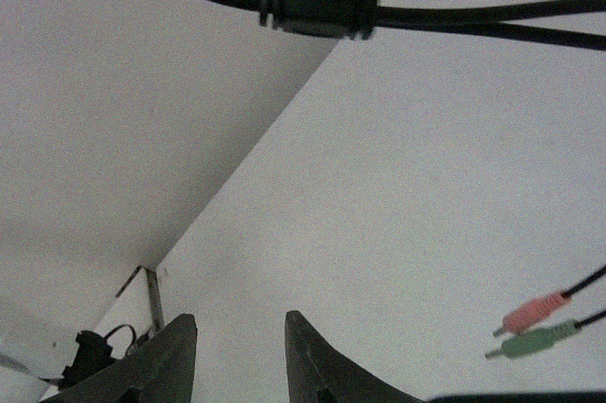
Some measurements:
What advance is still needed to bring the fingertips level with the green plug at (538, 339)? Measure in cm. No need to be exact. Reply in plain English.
Only counting the approach direction, the green plug at (538, 339) is forward of the fingertip plane by 6 centimeters.
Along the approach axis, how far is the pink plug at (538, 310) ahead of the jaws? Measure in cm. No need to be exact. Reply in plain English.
To be level with the pink plug at (538, 310), the gripper must still advance 8 centimeters.
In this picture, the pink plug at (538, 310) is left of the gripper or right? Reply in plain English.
With respect to the fingers, the pink plug at (538, 310) is located on the right.
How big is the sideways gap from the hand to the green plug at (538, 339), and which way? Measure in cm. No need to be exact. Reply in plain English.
The lateral shift required before the jaws line up with the green plug at (538, 339) is 19 centimeters to the right.
